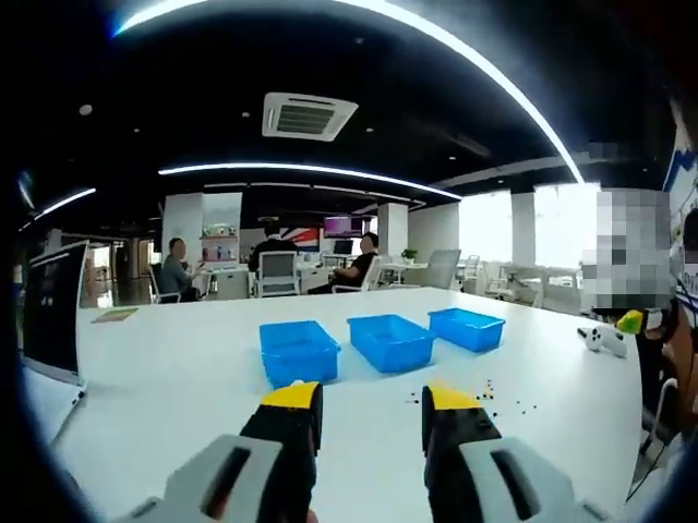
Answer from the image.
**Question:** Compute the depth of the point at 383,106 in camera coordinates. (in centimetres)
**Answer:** It's about 194.4 cm away.

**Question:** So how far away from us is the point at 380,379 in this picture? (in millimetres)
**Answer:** Estimated at 350 mm.

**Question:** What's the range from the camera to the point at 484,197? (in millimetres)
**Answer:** It's about 4238 mm away.

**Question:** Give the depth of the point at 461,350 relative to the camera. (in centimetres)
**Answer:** That's 45.5 cm.

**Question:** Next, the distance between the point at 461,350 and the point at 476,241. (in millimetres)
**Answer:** Roughly 4681 mm.

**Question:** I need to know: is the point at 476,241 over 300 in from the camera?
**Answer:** No.

